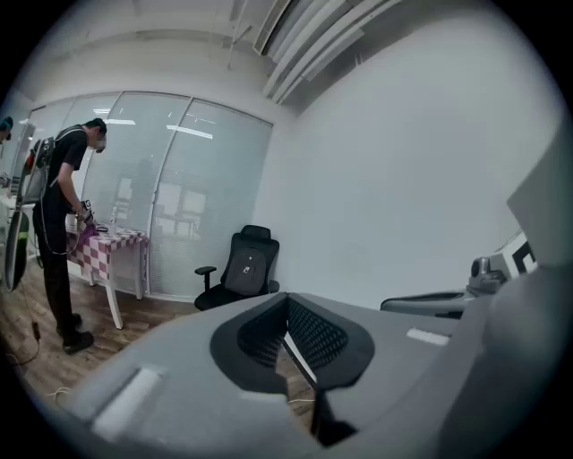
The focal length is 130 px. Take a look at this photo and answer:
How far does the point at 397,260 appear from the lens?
1.725 ft

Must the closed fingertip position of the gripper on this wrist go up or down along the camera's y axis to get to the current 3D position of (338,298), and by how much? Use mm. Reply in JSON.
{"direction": "down", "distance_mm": 381}

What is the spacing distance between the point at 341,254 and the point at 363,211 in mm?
297

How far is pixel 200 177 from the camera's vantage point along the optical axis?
1.282 metres

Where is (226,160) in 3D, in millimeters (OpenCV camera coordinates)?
(-694, -787, 1394)

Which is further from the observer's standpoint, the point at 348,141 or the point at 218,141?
the point at 218,141

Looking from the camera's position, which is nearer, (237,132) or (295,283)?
(295,283)

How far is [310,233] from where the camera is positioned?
1.089 meters

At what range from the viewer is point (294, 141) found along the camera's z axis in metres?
1.577

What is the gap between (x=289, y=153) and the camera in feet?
5.327

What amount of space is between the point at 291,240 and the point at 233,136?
1405 mm

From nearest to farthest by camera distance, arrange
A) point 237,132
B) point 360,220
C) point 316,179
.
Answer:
point 360,220, point 316,179, point 237,132

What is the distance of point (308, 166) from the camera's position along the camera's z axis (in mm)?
1244

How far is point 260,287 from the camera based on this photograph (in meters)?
1.220

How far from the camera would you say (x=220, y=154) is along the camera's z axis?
4.423 feet

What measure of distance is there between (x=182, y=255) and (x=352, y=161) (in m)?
1.847

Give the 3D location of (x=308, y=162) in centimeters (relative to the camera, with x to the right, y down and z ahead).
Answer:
(21.2, -65.8, 125.5)

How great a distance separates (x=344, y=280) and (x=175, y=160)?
190.9 centimetres

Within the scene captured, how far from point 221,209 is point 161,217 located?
2.214ft

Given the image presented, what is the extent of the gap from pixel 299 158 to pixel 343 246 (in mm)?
1095

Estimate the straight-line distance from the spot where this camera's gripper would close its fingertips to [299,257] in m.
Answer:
1.075

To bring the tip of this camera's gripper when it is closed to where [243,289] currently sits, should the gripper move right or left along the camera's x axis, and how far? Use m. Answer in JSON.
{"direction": "left", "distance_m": 0.416}

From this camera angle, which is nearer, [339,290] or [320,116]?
[339,290]

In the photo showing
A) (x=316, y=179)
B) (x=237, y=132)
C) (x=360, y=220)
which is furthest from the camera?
(x=237, y=132)

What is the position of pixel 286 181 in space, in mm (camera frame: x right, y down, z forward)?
(-12, -568, 1566)

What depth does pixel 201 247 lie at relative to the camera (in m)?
1.376

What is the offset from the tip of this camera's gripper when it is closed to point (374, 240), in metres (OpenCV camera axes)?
(0.456, 0.009, 0.534)
